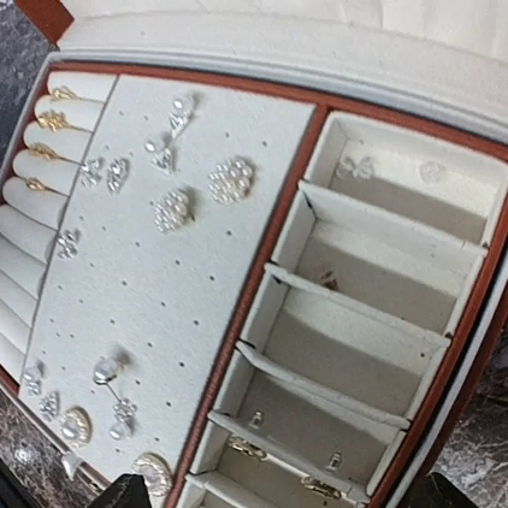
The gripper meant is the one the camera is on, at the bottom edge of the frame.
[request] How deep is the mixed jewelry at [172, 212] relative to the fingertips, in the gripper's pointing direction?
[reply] 2.4 in
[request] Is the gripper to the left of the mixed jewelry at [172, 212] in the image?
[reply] no
